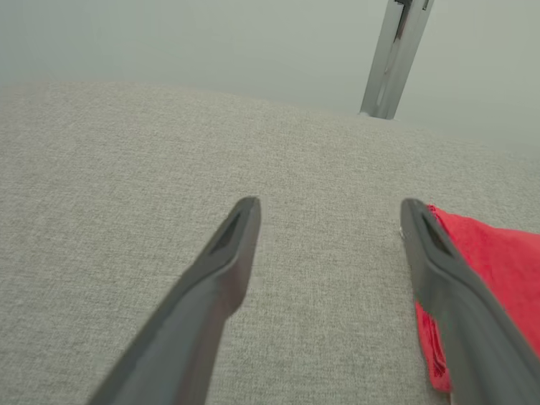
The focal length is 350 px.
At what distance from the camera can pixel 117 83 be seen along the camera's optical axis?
43.4 cm

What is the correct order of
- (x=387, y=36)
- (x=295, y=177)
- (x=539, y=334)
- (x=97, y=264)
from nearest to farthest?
(x=539, y=334) → (x=97, y=264) → (x=295, y=177) → (x=387, y=36)

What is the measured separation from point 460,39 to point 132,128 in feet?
2.032

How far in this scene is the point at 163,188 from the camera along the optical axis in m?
0.276

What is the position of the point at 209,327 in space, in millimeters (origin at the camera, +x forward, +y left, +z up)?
(73, 12, -25)

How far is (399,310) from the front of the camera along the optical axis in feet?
0.681

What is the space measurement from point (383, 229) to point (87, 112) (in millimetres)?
303

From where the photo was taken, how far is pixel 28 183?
0.895 feet

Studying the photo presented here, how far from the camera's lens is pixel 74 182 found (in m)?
0.276

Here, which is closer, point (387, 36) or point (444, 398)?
point (444, 398)

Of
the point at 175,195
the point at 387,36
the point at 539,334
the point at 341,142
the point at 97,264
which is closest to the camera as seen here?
the point at 539,334

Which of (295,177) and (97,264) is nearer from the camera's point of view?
(97,264)

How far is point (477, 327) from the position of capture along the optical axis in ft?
0.203

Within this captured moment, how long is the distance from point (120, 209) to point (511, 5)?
28.88 inches

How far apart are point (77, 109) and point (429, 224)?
14.80 inches

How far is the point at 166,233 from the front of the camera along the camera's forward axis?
0.794 ft

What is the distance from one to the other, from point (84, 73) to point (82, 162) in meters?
0.579

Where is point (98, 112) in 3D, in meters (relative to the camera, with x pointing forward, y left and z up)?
(0.364, 0.168, 0.090)

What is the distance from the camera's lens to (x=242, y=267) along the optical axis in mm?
87

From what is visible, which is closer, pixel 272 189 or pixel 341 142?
pixel 272 189

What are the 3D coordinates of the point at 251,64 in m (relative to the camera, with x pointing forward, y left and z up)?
(0.713, 0.037, 0.283)

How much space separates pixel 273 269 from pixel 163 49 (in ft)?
2.093

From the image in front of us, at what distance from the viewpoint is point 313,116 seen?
1.351 feet
